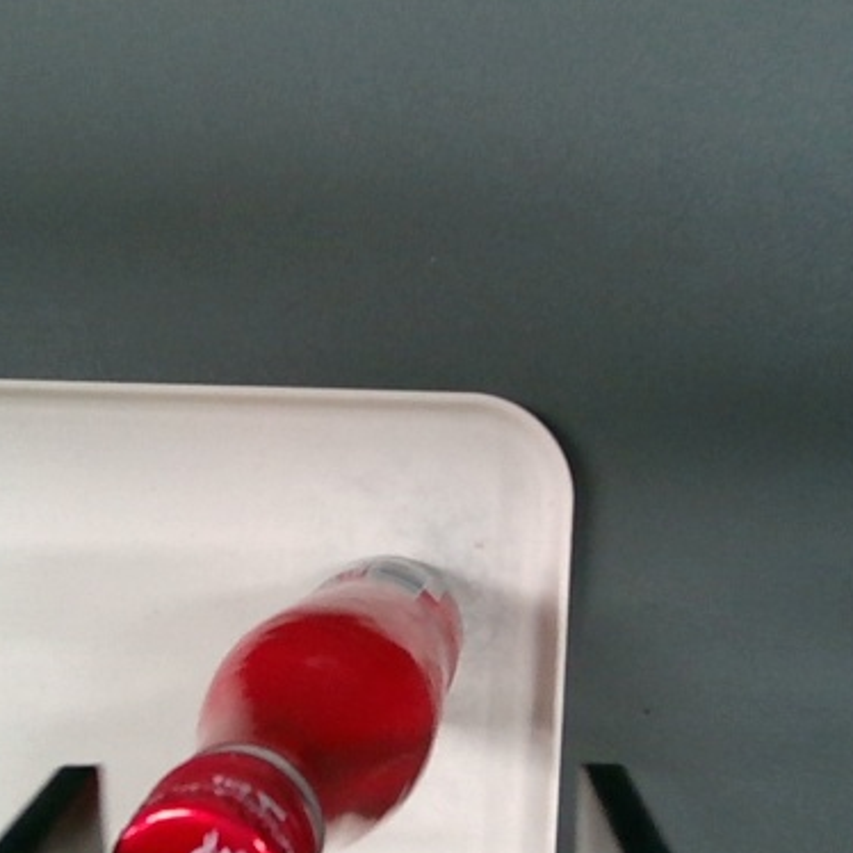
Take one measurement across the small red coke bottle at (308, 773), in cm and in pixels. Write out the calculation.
Actual span ≈ 4.3 cm
Edges: (202, 712), (382, 816)
Span in the image = √((382 - 202)² + (816 - 712)²) = 208 px
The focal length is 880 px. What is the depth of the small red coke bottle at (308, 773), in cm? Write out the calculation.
Depth = focal length × actual span / span in the image = 880 × 4.3 / 208 = 18.2 cm
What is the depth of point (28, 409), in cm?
31.4
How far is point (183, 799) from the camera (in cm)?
12.6
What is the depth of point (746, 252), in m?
0.29
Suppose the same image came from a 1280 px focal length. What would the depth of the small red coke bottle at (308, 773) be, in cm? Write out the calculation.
Depth = focal length × actual span / span in the image = 1280 × 4.3 / 208 = 26.5 cm
